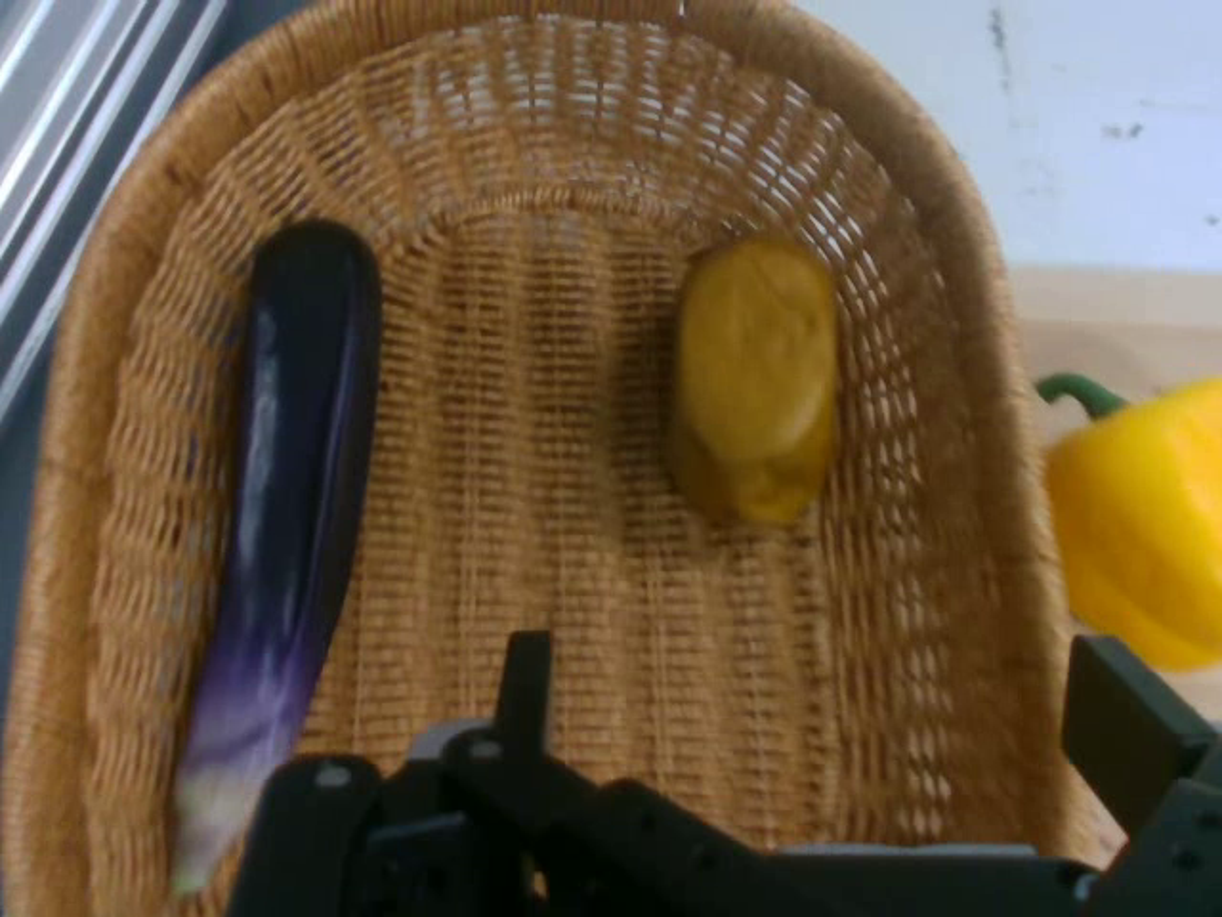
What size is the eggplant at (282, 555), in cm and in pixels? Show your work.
Physical span ~ 18.2 cm
Opposite edges: (240, 833), (333, 224)
Span in pixels = sqrt((333 - 240)**2 + (833 - 224)**2) = 616 px
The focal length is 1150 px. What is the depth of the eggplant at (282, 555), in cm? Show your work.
Depth = focal length * physical span / span in pixels = 1150 * 18.2 / 616 = 34.0 cm
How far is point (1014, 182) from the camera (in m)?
0.420
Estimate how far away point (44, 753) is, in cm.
28.9
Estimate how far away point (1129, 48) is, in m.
0.440
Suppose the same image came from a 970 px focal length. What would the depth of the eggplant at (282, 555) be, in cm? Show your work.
Depth = focal length * physical span / span in pixels = 970 * 18.2 / 616 = 28.7 cm
